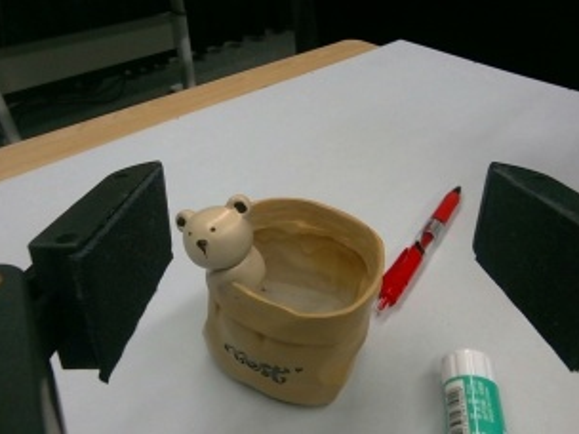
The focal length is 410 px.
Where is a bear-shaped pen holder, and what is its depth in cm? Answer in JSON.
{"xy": [294, 282], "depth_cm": 24.2}
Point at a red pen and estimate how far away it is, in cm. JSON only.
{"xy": [399, 276], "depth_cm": 25.7}
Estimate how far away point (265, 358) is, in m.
0.178
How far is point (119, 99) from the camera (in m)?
1.934
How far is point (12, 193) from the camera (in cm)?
33.3
